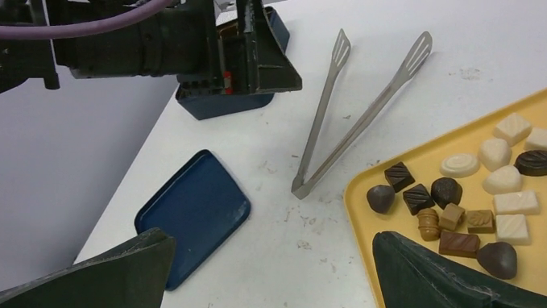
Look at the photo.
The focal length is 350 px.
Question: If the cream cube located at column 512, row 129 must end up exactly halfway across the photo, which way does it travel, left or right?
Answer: left

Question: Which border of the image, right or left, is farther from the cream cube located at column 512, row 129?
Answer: left

